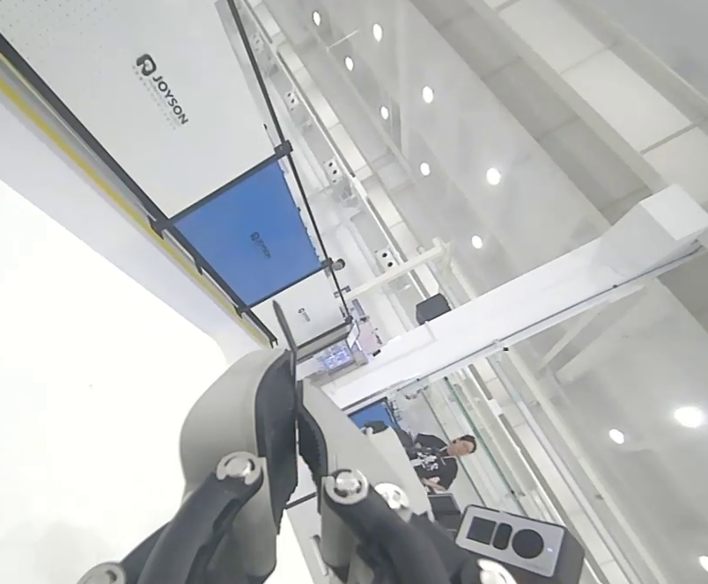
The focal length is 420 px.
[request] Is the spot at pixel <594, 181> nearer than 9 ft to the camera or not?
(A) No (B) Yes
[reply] A
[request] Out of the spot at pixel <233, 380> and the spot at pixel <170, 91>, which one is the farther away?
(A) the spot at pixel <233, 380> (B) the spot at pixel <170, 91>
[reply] B
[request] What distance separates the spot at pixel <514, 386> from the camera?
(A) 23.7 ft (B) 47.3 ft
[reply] A
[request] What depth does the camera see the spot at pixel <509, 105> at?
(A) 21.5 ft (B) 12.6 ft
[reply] A
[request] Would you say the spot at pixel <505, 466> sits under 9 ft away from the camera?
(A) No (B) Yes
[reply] A
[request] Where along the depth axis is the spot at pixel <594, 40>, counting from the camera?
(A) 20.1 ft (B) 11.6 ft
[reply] A
